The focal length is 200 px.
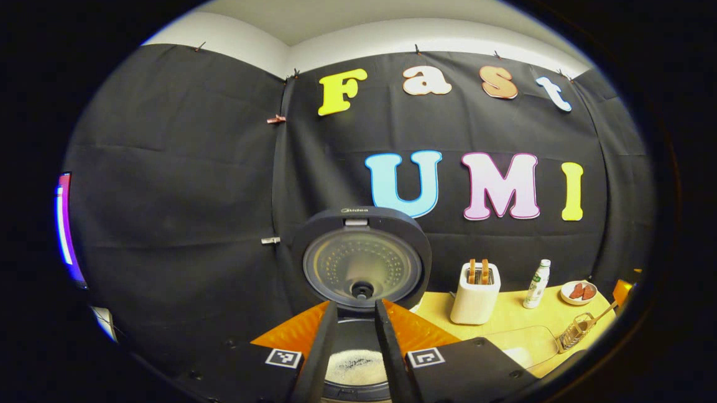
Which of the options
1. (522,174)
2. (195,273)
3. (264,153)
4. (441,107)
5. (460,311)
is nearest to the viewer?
(460,311)

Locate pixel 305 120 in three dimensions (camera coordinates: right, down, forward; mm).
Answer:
(-287, -506, 988)

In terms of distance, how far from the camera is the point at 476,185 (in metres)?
0.692

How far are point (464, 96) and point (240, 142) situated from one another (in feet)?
3.528

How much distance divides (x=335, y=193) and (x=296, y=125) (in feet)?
1.686

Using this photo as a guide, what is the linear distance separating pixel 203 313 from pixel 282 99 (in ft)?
4.477

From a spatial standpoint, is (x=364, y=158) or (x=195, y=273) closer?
(x=195, y=273)

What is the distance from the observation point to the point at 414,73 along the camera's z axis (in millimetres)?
786

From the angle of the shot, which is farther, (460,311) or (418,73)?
(418,73)

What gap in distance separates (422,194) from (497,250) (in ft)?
1.369

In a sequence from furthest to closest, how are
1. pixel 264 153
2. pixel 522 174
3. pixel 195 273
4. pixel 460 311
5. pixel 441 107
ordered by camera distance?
pixel 264 153 > pixel 441 107 > pixel 522 174 > pixel 195 273 > pixel 460 311

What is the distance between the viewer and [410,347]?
2.76 inches

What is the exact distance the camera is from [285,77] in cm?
106.1

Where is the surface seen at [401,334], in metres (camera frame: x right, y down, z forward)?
(0.025, 0.084, 0.086)

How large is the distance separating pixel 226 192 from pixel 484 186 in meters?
1.074

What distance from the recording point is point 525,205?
59.8 centimetres

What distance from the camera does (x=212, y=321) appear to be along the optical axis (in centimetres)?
53.0

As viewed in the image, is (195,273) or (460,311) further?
(195,273)

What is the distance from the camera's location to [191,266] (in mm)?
528

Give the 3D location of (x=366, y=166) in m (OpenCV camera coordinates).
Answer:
(0.036, -0.173, 0.866)

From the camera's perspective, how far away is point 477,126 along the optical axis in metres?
0.686

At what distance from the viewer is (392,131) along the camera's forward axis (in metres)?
0.830

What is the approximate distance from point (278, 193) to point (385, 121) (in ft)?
2.196
